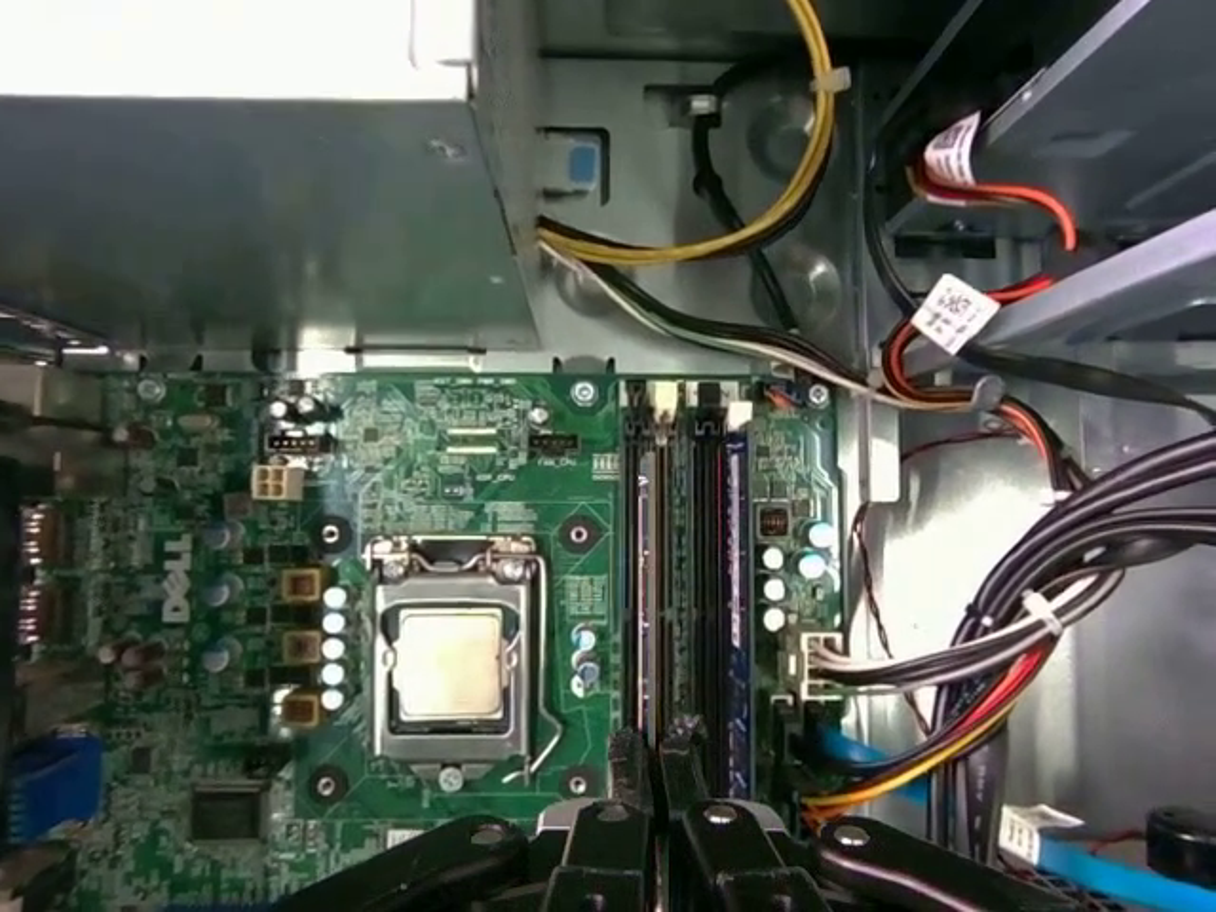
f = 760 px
the CPU socket est. width (inches)	1.9
the CPU socket distance to camera (inches)	8.7
the motherboard camera distance (inches)	8.9
